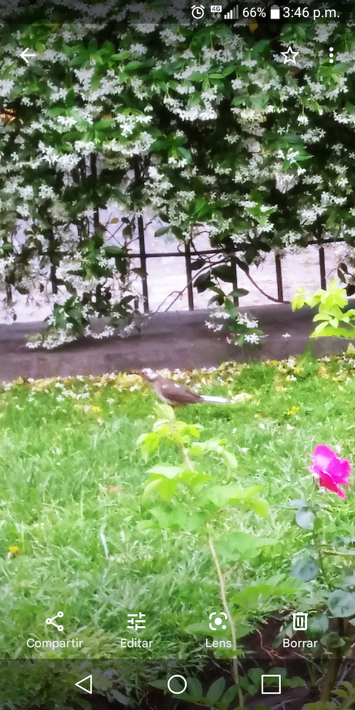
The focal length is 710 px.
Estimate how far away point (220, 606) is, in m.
1.934
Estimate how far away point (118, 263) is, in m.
2.039
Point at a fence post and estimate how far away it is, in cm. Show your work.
Position in the image: (142, 262)
Opposite edges: (139, 214), (146, 312)
Size in the image = √((146 - 139)² + (312 - 214)²) = 98 px
Actual size ≈ 28.1 cm
Depth = focal length × actual size / size in the image = 710 × 28.1 / 98 = 203.6 cm
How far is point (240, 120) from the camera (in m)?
2.003
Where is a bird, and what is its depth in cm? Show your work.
Position in the image: (177, 391)
Opposite edges: (139, 373), (229, 402)
Size in the image = √((229 - 139)² + (402 - 373)²) = 95 px
Actual size ≈ 27.3 cm
Depth = focal length × actual size / size in the image = 710 × 27.3 / 95 = 204.0 cm
